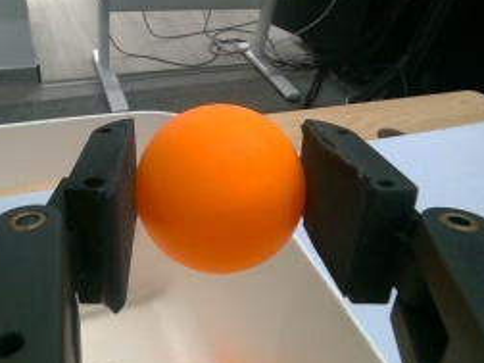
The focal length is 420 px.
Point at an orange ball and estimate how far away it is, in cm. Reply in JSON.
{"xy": [217, 175], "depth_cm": 9.5}
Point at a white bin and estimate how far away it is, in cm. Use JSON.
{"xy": [256, 327], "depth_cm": 20.8}
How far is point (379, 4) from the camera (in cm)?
167.4
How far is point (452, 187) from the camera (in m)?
0.449
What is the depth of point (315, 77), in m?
2.090
